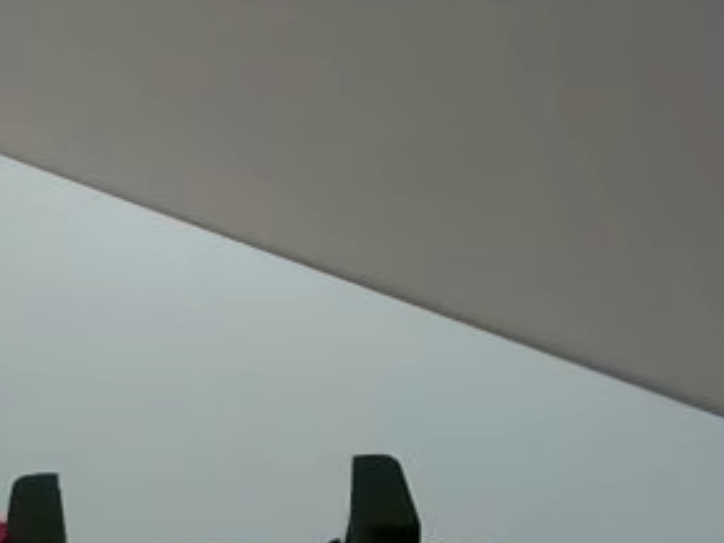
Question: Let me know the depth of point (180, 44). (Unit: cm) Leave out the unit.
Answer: 50.0

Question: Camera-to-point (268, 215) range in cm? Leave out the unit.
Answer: 55.2

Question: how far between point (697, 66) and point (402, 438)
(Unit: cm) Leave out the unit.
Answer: 20.5

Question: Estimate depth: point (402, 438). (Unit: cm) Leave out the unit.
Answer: 46.5

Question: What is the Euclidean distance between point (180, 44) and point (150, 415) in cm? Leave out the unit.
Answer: 19.0

